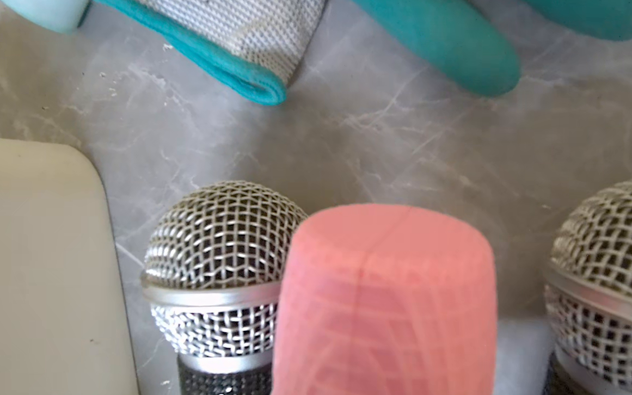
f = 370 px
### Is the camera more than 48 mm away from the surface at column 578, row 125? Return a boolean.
True

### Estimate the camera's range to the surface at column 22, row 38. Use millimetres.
184 mm.

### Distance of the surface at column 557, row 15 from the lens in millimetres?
91 mm.

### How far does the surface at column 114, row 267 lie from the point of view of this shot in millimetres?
169 mm.

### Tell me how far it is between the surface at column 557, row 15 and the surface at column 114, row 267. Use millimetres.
182 mm.

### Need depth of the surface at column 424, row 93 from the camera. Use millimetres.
119 mm.

